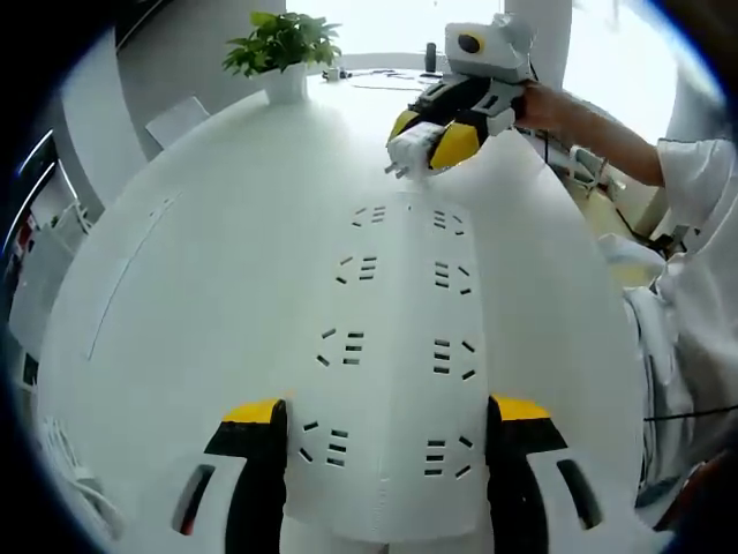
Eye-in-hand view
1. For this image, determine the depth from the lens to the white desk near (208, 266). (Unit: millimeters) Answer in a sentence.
The distance between the lens and the white desk near (208, 266) is 182 mm.
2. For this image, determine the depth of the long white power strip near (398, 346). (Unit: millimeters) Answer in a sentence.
The distance between the lens and the long white power strip near (398, 346) is 111 mm.
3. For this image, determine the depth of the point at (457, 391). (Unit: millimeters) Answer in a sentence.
The distance between the lens and the point at (457, 391) is 100 mm.
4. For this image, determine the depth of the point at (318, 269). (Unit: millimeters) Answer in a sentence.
The distance between the lens and the point at (318, 269) is 174 mm.
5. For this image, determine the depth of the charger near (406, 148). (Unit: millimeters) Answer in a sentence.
The distance between the lens and the charger near (406, 148) is 170 mm.
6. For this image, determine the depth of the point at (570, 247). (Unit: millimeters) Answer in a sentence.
The distance between the lens and the point at (570, 247) is 184 mm.
